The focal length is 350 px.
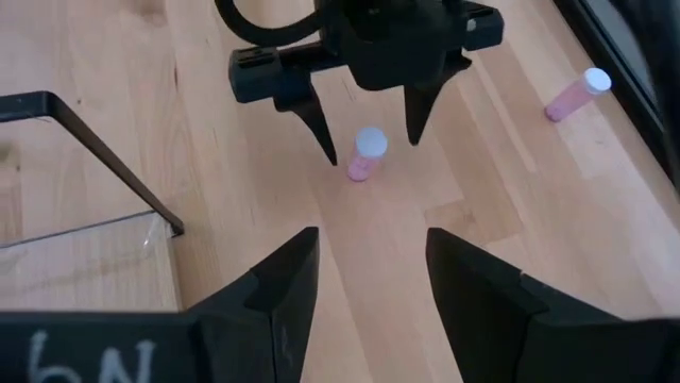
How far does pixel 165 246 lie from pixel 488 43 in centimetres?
26.1

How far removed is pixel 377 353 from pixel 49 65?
402 millimetres

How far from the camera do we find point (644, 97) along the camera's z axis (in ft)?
1.272

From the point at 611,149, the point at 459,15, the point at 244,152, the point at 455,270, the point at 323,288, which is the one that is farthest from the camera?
the point at 611,149

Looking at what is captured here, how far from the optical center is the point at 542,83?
0.401 metres

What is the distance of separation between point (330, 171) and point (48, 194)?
242 mm

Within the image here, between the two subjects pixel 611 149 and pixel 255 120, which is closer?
pixel 255 120

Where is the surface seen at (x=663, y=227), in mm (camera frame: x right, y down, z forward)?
(338, 39, 354)

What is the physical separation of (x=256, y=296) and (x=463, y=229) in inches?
11.50

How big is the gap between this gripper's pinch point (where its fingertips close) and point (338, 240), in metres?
0.199

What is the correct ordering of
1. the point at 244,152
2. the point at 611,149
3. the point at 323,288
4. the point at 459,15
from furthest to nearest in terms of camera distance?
1. the point at 611,149
2. the point at 244,152
3. the point at 323,288
4. the point at 459,15

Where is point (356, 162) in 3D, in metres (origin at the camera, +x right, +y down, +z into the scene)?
(0.016, -0.023, 0.295)

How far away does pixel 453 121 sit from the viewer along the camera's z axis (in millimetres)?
367

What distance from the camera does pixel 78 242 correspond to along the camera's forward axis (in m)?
0.237

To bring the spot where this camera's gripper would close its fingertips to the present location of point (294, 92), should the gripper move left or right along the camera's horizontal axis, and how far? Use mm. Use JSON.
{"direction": "left", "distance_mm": 38}

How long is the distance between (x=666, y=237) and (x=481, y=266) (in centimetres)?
40.7

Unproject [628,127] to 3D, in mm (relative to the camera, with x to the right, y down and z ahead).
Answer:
(337, -72, 395)

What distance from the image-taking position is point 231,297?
0.066 metres

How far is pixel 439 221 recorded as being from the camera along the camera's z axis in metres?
0.325

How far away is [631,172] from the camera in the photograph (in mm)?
373

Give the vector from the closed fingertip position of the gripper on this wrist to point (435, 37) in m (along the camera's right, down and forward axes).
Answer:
(0.038, -0.094, 0.062)

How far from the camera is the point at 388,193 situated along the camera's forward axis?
32.9cm

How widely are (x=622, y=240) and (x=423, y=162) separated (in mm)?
215

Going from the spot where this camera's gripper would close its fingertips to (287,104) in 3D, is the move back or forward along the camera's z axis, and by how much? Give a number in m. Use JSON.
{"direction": "forward", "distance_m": 0.115}

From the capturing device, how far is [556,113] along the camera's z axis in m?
0.374

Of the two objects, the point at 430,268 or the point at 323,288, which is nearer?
the point at 430,268
